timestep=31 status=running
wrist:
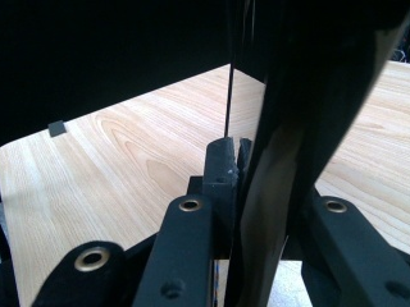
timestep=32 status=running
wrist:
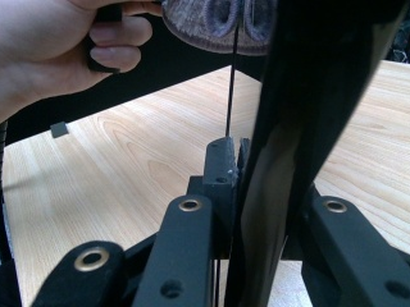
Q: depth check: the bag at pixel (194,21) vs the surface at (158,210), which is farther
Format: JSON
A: {"result": "surface at (158,210)"}
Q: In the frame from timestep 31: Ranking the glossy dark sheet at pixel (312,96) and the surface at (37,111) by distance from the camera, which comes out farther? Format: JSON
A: {"result": "surface at (37,111)"}
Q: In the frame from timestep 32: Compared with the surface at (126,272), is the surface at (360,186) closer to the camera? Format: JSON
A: {"result": false}
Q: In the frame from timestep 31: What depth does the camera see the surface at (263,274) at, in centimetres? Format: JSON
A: {"result_cm": 7.3}
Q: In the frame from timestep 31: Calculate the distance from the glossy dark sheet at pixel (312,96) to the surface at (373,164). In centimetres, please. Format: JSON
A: {"result_cm": 25.2}
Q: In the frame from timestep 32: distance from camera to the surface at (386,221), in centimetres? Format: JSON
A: {"result_cm": 19.6}
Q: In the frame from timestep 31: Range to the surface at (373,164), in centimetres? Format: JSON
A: {"result_cm": 25.2}
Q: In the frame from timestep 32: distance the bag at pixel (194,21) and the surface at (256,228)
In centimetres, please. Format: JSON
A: {"result_cm": 17.1}
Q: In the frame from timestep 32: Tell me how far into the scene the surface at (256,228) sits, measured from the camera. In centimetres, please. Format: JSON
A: {"result_cm": 6.6}
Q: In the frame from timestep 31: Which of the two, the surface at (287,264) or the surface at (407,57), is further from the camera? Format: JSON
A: {"result": "surface at (407,57)"}
